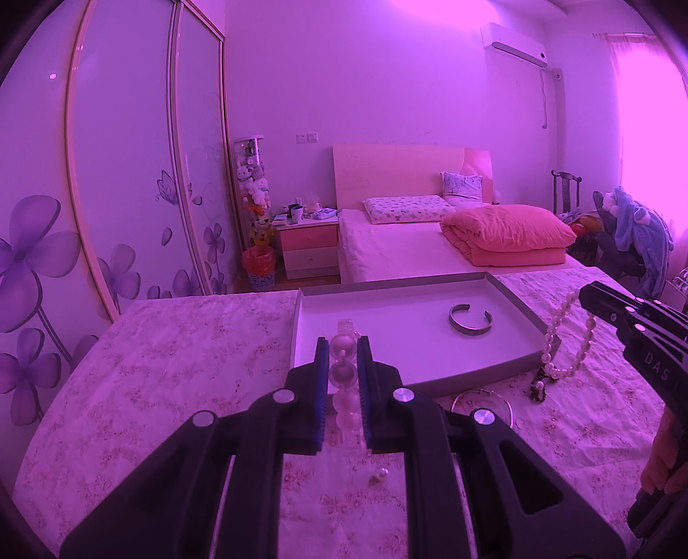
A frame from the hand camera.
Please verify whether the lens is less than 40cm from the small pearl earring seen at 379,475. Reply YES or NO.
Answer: YES
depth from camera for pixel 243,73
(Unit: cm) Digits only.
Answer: 160
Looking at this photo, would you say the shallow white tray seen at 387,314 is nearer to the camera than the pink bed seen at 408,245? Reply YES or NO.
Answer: YES
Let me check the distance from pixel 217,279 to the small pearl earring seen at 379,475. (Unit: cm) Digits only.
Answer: 176
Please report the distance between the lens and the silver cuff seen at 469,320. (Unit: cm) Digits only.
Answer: 35
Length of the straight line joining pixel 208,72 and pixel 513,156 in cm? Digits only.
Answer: 285
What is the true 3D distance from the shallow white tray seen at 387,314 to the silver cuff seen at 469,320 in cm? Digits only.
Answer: 12
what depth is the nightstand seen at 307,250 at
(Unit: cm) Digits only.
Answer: 199
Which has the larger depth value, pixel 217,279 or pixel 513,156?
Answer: pixel 513,156
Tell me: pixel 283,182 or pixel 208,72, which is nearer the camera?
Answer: pixel 208,72
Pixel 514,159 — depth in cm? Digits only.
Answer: 207
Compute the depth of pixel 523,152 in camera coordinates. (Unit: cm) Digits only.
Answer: 203
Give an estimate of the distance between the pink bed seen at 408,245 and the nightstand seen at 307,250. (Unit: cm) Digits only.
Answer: 84
